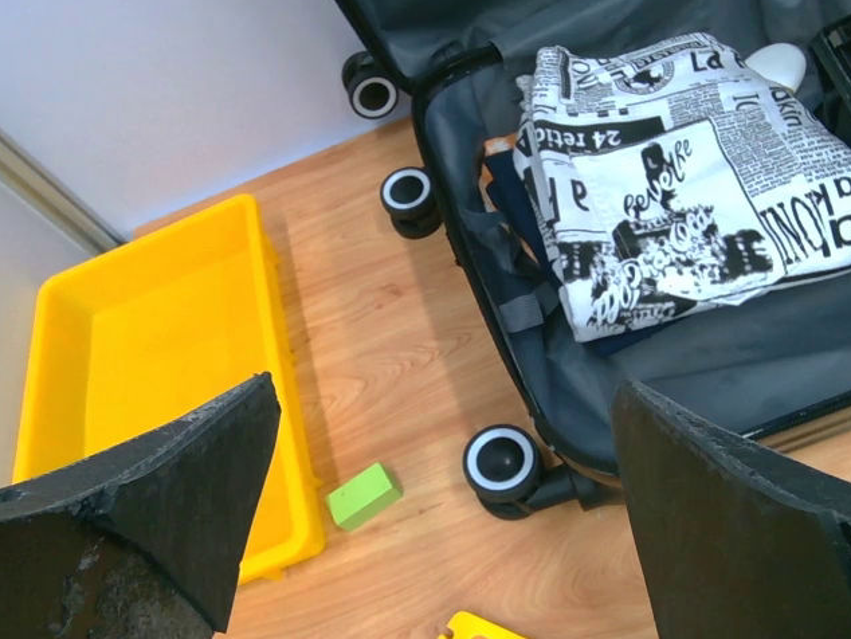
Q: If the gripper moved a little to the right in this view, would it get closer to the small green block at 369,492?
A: no
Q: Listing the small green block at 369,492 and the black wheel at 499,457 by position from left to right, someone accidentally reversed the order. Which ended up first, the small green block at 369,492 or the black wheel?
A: the black wheel
